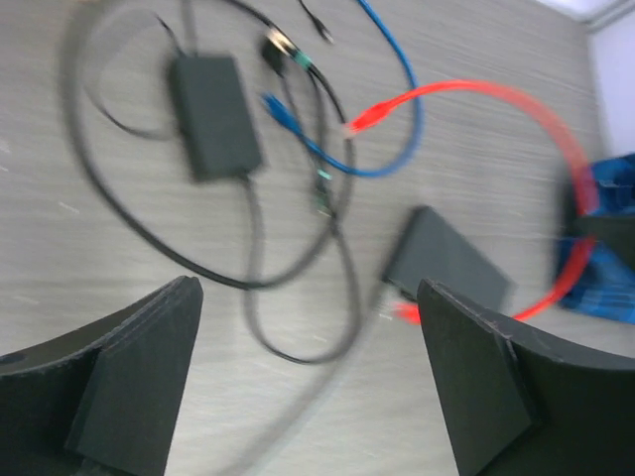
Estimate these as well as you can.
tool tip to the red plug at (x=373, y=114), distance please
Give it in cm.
Roughly 34.9 centimetres
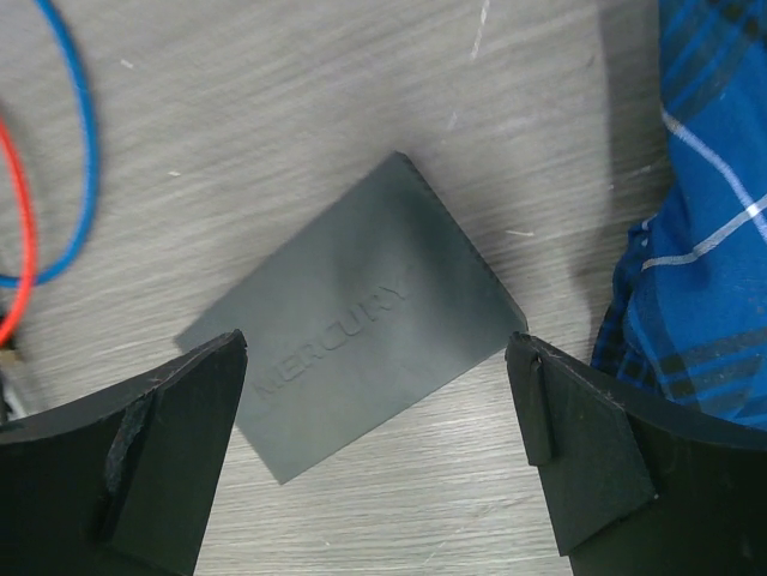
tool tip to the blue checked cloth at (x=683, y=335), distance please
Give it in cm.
Roughly 10.7 centimetres
